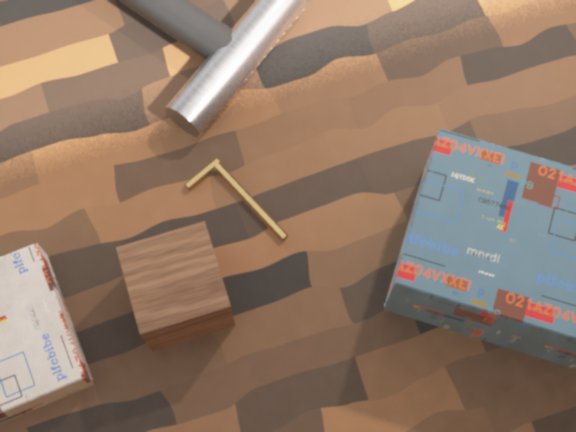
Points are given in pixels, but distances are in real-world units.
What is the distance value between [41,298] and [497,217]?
25.5 centimetres

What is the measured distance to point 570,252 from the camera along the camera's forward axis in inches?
20.47

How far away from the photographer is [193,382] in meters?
0.562

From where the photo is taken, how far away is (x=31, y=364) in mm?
538

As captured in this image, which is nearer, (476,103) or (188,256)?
(188,256)

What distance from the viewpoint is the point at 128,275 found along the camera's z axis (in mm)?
529

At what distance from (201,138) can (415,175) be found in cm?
13.4

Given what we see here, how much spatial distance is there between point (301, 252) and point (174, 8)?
17.0 cm

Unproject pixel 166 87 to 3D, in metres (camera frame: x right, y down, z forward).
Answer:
(-0.076, -0.081, 0.619)

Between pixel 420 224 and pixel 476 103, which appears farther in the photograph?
pixel 476 103

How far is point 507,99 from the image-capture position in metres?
0.617

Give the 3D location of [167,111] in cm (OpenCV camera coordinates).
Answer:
(-7.3, -6.4, 59.7)

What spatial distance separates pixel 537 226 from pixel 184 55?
248 mm

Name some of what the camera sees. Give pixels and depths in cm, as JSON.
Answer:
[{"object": "hex key", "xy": [239, 193], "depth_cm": 59.2}]

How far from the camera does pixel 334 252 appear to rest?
586 millimetres

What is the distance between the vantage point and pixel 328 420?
555 mm

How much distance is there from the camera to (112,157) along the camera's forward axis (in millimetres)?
604
